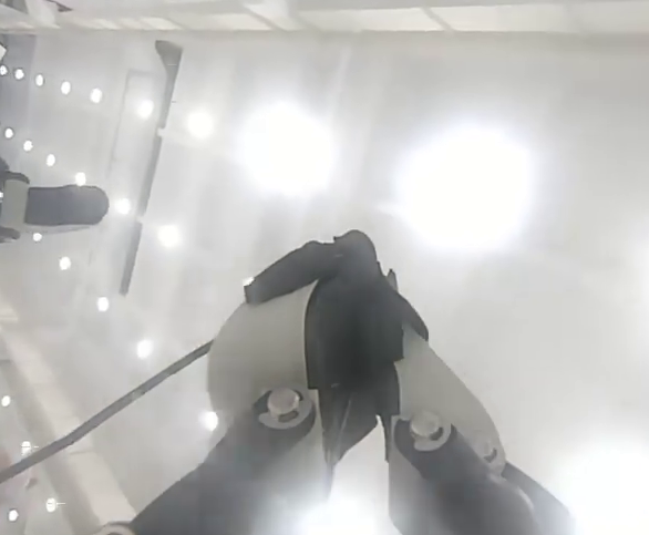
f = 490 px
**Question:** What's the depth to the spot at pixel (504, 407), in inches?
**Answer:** About 150.6 inches

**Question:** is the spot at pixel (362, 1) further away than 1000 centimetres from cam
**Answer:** Nope

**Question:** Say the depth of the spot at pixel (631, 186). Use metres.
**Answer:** About 3.398 metres

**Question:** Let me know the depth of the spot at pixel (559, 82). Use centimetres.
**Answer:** About 379.8 centimetres

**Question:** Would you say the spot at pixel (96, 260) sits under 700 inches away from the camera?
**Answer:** Yep

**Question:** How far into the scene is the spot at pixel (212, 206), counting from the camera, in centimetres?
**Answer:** About 575.3 centimetres

